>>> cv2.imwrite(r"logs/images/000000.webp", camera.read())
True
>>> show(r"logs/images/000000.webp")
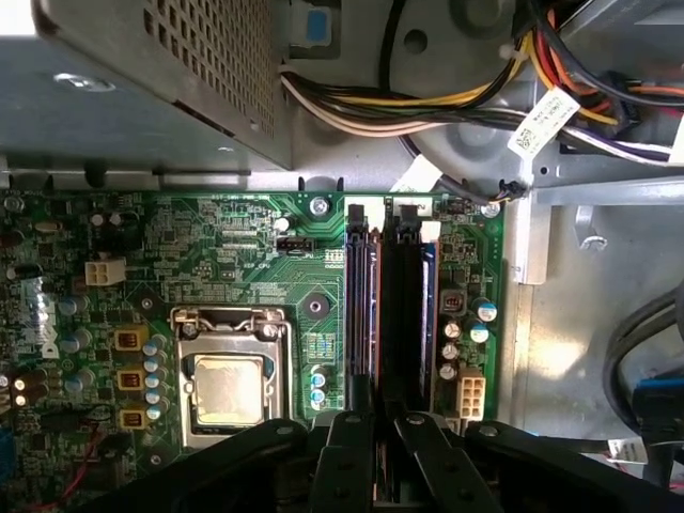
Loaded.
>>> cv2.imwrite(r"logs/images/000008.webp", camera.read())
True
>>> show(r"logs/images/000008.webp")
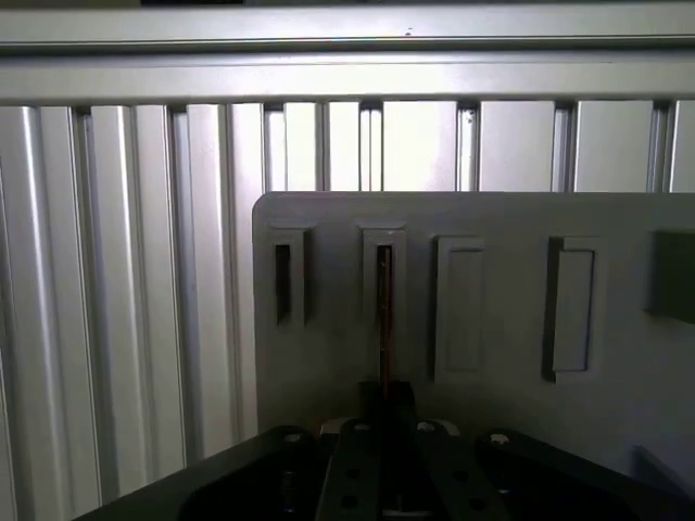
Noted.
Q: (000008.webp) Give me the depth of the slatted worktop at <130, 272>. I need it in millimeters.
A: about 181 mm
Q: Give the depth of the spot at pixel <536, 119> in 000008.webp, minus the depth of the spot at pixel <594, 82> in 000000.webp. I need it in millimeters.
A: 69 mm
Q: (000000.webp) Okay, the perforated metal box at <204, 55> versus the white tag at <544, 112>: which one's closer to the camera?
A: the perforated metal box
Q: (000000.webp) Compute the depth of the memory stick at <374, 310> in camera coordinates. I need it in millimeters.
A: about 153 mm
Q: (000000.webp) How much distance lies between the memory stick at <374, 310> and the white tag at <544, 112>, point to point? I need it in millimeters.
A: about 92 mm
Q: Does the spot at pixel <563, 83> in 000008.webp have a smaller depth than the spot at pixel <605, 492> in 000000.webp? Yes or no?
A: no
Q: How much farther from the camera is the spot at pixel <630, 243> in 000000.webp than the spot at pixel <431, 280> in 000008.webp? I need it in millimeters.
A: 27 mm
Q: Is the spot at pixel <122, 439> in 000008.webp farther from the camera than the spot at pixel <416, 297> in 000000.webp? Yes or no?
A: yes
